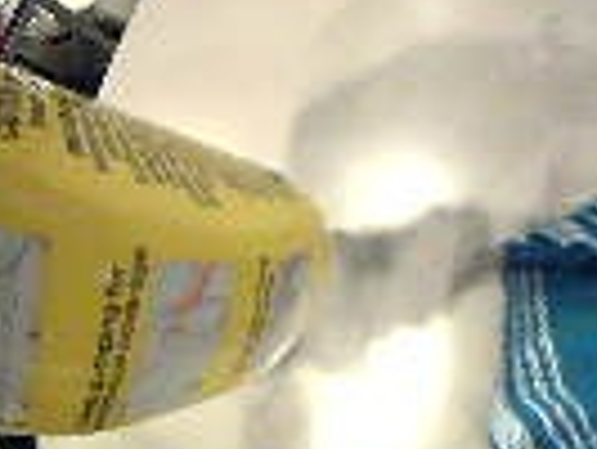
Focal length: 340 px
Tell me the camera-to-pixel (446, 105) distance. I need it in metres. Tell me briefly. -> About 0.192 m from the camera.
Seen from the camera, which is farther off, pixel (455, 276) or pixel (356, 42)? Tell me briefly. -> Pixel (356, 42) is more distant.
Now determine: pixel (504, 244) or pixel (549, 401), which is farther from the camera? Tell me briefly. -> That's pixel (504, 244).
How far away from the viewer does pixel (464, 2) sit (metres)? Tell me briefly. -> The camera is 0.193 m from pixel (464, 2).
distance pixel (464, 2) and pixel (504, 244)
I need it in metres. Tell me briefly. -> Roughly 0.174 m in a straight line.
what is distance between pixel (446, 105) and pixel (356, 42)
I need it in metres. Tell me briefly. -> Just about 0.086 m.
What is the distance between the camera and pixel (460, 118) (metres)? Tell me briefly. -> 0.188 m, roughly.
